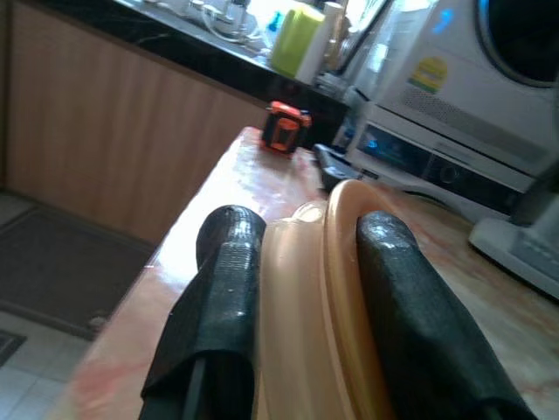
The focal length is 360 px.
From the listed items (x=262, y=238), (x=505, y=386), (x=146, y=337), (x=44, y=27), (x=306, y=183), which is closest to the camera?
(x=505, y=386)

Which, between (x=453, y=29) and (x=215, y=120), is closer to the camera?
(x=453, y=29)

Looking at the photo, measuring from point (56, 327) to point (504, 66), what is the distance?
1181 mm

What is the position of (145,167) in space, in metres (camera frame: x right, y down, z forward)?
(-0.379, -0.115, 0.981)

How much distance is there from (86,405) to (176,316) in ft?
0.531

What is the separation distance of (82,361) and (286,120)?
18.59 inches

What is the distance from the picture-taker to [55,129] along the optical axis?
37.20 inches

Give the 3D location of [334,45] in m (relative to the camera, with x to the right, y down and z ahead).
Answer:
(0.134, -0.419, 0.909)

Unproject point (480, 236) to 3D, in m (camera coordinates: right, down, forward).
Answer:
(0.352, 0.049, 0.624)

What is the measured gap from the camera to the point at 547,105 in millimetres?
754

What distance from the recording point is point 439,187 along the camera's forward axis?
84.8 cm

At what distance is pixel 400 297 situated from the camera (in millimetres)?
62

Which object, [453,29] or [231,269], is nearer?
[231,269]

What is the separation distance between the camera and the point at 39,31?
0.862 m

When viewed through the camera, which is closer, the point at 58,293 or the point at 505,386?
the point at 505,386

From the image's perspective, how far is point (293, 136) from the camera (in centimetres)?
60.1

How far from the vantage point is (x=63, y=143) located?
960mm

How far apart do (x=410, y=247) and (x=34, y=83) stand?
43.71 inches

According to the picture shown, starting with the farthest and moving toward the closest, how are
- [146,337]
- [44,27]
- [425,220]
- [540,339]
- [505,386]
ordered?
[44,27]
[425,220]
[540,339]
[146,337]
[505,386]

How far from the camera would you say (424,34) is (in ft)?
2.353

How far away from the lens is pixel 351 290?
0.072 metres

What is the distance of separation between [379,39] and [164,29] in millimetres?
548

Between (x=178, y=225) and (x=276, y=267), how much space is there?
27.1cm
